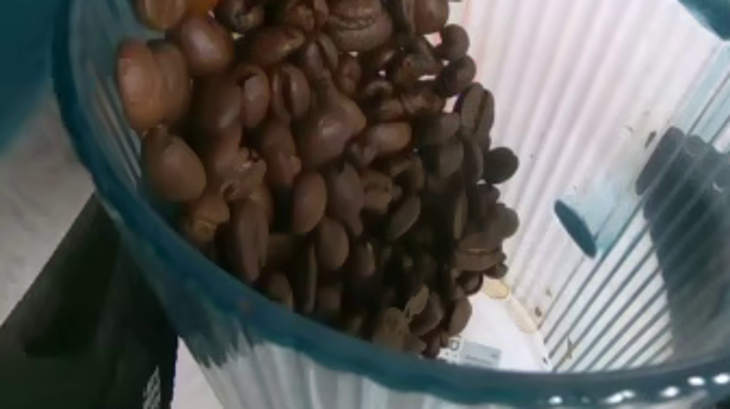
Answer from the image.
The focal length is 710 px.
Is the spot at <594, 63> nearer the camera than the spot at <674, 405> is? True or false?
false
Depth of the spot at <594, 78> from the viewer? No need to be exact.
5 inches
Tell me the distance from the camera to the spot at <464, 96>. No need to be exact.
5 inches
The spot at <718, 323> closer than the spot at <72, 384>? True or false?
false
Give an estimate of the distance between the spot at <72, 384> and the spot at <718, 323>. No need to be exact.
3 inches
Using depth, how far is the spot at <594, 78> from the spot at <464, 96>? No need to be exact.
1 inch
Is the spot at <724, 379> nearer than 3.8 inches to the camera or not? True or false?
true
